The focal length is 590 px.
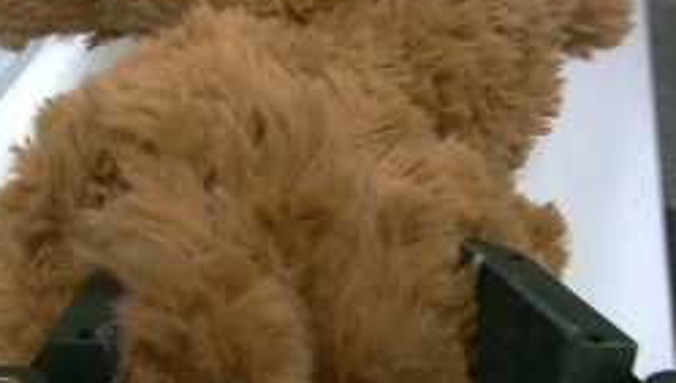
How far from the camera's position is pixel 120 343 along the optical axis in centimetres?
7.0

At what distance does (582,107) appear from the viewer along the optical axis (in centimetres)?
26.6

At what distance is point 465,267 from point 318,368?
0.029 meters

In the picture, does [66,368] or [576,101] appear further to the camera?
[576,101]

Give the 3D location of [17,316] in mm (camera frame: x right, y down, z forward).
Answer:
(-48, 19, 82)

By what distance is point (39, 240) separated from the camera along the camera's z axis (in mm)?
83

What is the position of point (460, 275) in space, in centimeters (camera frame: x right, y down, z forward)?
(1.8, 1.3, 9.2)

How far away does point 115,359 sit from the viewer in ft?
0.226

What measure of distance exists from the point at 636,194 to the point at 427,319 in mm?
181

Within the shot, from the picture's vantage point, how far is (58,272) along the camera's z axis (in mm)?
82

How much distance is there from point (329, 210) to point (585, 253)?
0.164 meters

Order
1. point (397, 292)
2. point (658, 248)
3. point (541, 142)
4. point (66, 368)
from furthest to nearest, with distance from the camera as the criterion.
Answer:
point (541, 142)
point (658, 248)
point (397, 292)
point (66, 368)

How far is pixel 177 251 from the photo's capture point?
3.02 inches

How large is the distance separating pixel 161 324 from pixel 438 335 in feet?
0.134

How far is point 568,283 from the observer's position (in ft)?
0.705

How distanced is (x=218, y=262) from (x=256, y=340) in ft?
0.038

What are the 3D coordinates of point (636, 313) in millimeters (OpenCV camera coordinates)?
(99, 42, 209)

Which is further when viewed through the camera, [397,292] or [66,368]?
[397,292]

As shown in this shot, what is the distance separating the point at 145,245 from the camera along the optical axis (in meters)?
0.076

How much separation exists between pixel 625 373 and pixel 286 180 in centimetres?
5.0

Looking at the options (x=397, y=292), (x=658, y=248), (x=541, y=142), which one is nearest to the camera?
(x=397, y=292)

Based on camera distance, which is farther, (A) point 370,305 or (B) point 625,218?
(B) point 625,218

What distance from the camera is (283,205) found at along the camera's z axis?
0.085 m
